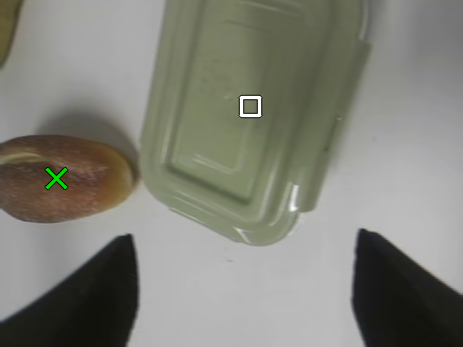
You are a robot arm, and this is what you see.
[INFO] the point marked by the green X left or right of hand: left
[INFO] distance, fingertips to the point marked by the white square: 9.6 centimeters
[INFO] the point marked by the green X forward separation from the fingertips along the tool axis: 15.0 centimeters
